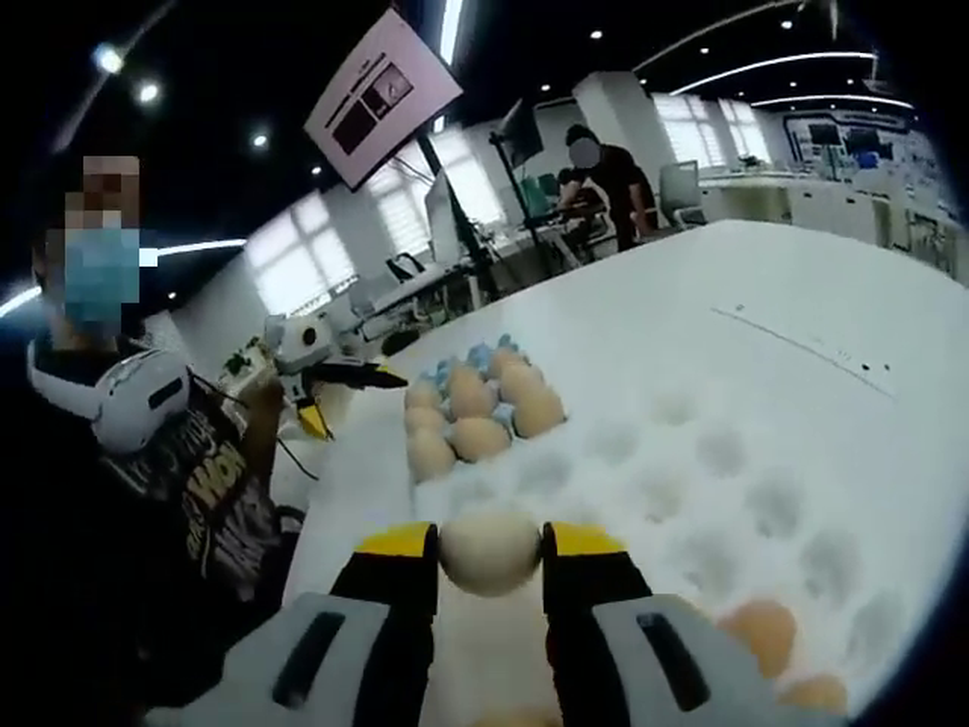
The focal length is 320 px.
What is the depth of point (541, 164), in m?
3.649
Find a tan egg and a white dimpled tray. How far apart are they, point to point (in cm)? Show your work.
Tan egg: pixel (539, 412), depth: about 25.3 cm
White dimpled tray: pixel (729, 515), depth: about 12.8 cm
Gap across the image: about 10.5 cm
Depth gap = 25.3 - 12.8 = 12.5 cm
Total distance = sqrt(gap across the image^2 + depth gap^2) = sqrt(10.5^2 + 12.5^2) = 16.3 cm
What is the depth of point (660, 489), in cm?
16.3
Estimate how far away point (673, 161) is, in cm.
316.2
